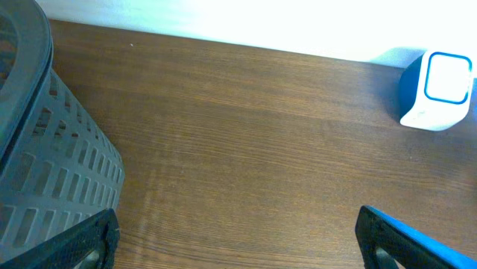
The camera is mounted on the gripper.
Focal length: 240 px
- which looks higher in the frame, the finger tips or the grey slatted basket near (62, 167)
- The grey slatted basket near (62, 167) is higher in the frame.
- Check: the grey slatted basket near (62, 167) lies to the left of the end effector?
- yep
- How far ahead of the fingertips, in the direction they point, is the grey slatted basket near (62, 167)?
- Around 0.114 meters forward.
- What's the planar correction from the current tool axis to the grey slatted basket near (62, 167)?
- You'd move 0.162 meters left and 0.052 meters down.
